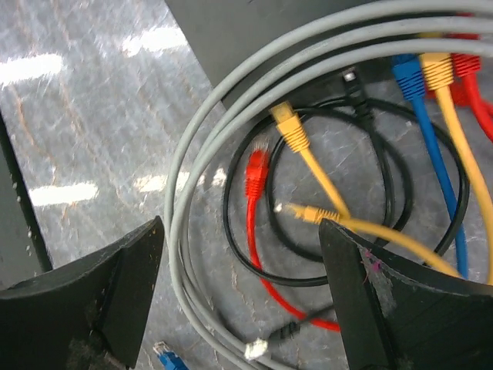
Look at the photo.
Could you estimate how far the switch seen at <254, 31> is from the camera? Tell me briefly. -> Depth: 17.1 cm.
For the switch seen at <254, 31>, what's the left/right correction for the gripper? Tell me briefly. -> 0.8 cm right.
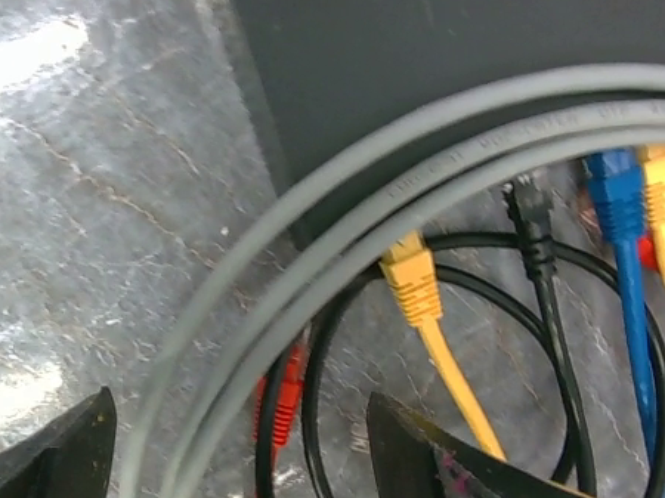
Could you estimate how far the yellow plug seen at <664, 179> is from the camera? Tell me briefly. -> Depth: 17.9 cm.
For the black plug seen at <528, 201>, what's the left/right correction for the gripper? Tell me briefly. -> 8.8 cm right.
